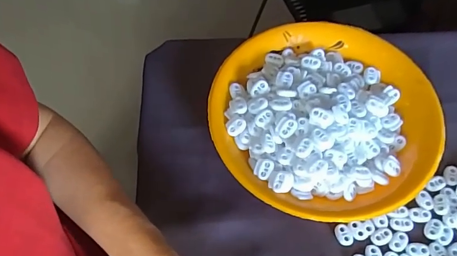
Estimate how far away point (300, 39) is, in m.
0.383
